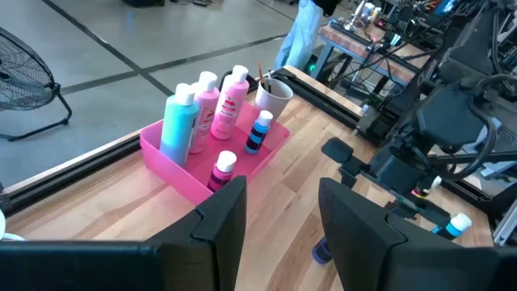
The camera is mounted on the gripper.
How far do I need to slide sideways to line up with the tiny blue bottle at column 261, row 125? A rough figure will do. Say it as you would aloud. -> One centimetre left.
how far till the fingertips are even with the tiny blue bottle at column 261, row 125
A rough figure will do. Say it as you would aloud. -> Forty-one centimetres.
